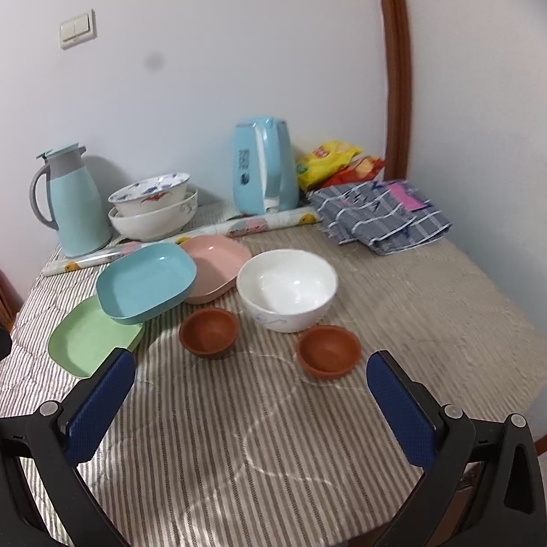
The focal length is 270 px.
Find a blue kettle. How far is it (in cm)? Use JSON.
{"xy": [264, 166], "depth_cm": 49.2}
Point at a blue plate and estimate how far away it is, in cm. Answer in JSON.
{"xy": [146, 281], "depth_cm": 37.3}
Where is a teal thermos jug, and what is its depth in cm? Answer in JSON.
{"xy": [73, 201], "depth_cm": 45.3}
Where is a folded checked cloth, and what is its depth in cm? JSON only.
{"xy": [379, 217], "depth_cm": 47.2}
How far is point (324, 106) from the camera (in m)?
0.588
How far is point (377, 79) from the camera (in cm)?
56.0
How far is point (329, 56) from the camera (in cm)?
50.7
